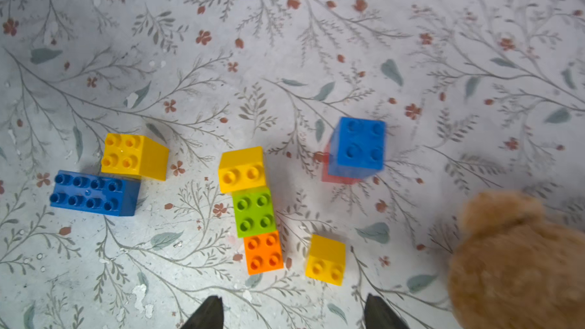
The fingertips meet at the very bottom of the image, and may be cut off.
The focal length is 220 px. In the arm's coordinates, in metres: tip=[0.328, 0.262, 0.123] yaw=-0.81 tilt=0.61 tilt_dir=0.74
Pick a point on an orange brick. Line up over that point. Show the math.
Orange brick: at (263, 248)
Spot straight below the gripper: (293, 260)
Offset right in the picture ≈ -0.027 m
Offset up in the picture ≈ 0.013 m
Picture right, in the arm's axes = (cos(yaw), sin(yaw)) = (cos(-0.81), sin(-0.81)) = (0.689, -0.724)
Picture up, in the arm's axes = (-sin(yaw), cos(yaw)) = (0.724, 0.689)
Move = offset right · picture right + offset up · picture up = -0.027 · (0.689, -0.724) + 0.013 · (0.724, 0.689) = (-0.009, 0.029) m
Target = tip + move = (0.328, 0.262) + (-0.009, 0.029) = (0.319, 0.291) m
Length of the move = √((-0.009)² + 0.029²) = 0.030 m
Lined up before the move (within 0.02 m)? 0.030 ≥ 0.02, so no
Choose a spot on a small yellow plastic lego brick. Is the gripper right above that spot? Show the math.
Small yellow plastic lego brick: at (136, 156)
Spot straight below the gripper: (293, 260)
Offset right in the picture ≈ -0.134 m
Offset up in the picture ≈ 0.085 m
Picture right, in the arm's axes = (cos(yaw), sin(yaw)) = (cos(-0.81), sin(-0.81)) = (0.689, -0.724)
Picture up, in the arm's axes = (-sin(yaw), cos(yaw)) = (0.724, 0.689)
Move = offset right · picture right + offset up · picture up = -0.134 · (0.689, -0.724) + 0.085 · (0.724, 0.689) = (-0.031, 0.156) m
Target = tip + move = (0.328, 0.262) + (-0.031, 0.156) = (0.297, 0.418) m
Length of the move = √((-0.031)² + 0.156²) = 0.159 m
Lined up (within 0.02 m)? 0.159 ≥ 0.02, so no
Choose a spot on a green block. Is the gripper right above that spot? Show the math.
Green block: at (252, 202)
Spot straight below the gripper: (293, 260)
Offset right in the picture ≈ -0.034 m
Offset up in the picture ≈ 0.049 m
Picture right, in the arm's axes = (cos(yaw), sin(yaw)) = (cos(-0.81), sin(-0.81)) = (0.689, -0.724)
Picture up, in the arm's axes = (-sin(yaw), cos(yaw)) = (0.724, 0.689)
Move = offset right · picture right + offset up · picture up = -0.034 · (0.689, -0.724) + 0.049 · (0.724, 0.689) = (0.012, 0.058) m
Target = tip + move = (0.328, 0.262) + (0.012, 0.058) = (0.340, 0.320) m
Length of the move = √(0.012² + 0.058²) = 0.059 m
Lined up (within 0.02 m)? 0.059 ≥ 0.02, so no
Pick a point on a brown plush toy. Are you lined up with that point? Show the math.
Brown plush toy: at (529, 279)
Spot straight below the gripper: (293, 260)
Offset right in the picture ≈ 0.146 m
Offset up in the picture ≈ 0.004 m
Picture right, in the arm's axes = (cos(yaw), sin(yaw)) = (cos(-0.81), sin(-0.81)) = (0.689, -0.724)
Picture up, in the arm's axes = (-sin(yaw), cos(yaw)) = (0.724, 0.689)
Move = offset right · picture right + offset up · picture up = 0.146 · (0.689, -0.724) + 0.004 · (0.724, 0.689) = (0.103, -0.103) m
Target = tip + move = (0.328, 0.262) + (0.103, -0.103) = (0.431, 0.159) m
Length of the move = √(0.103² + (-0.103)²) = 0.146 m
Lined up (within 0.02 m)? 0.146 ≥ 0.02, so no
